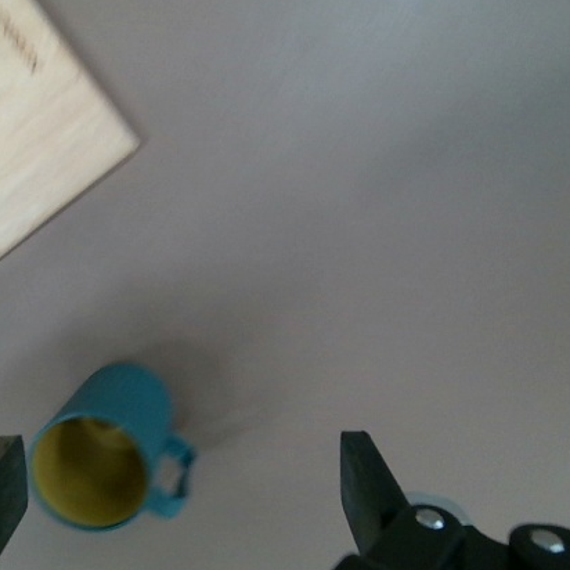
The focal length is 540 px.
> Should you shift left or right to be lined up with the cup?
left
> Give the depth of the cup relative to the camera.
40.7 cm
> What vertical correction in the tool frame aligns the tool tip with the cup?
down by 12.9 cm
